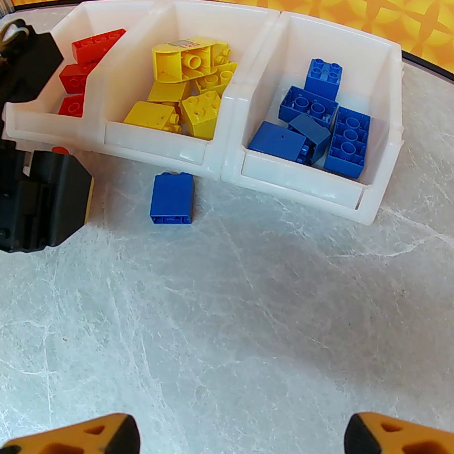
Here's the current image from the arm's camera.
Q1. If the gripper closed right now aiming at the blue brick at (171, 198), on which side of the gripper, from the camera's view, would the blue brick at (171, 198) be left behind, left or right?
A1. Left

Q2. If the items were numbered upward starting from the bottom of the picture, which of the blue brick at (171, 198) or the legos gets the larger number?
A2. The legos

